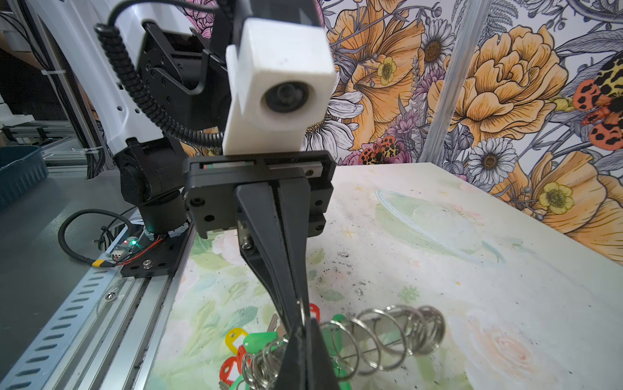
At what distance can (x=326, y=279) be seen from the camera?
0.316 meters

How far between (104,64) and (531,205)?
840 mm

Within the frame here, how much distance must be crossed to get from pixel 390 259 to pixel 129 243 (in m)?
0.423

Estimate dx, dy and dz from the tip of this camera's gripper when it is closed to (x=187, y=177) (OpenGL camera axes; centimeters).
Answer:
(-6.6, 6.6, -3.1)

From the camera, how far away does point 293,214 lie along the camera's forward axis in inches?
5.01

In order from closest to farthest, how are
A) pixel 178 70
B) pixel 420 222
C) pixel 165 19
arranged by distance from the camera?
pixel 178 70 → pixel 165 19 → pixel 420 222

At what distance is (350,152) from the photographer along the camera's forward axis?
732mm

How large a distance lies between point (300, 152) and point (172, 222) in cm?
29.4

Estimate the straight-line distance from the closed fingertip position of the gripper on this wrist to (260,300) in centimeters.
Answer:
20.8

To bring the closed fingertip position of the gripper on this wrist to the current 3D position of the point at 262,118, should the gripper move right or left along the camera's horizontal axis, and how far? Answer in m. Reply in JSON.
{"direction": "left", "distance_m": 0.018}

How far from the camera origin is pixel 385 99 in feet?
2.219

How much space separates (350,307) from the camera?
0.280 m

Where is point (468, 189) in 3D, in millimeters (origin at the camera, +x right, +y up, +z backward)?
(440, 43, -589)

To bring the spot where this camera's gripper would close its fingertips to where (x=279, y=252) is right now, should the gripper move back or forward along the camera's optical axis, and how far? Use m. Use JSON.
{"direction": "forward", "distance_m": 0.022}

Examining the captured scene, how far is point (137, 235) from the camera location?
1.230ft

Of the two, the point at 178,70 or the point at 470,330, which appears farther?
the point at 470,330

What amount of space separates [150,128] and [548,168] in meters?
0.777

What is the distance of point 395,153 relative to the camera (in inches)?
30.41

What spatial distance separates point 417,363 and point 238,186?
0.821 ft

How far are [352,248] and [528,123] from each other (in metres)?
0.535

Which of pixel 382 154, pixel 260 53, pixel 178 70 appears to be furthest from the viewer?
pixel 382 154

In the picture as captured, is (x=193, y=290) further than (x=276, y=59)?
Yes

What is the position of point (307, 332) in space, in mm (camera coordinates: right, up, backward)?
(1, -42, -78)

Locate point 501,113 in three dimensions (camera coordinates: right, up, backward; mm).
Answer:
(516, 229, -572)

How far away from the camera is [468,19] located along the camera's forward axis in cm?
60.9

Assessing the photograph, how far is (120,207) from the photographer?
44.6cm

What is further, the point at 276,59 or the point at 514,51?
the point at 514,51
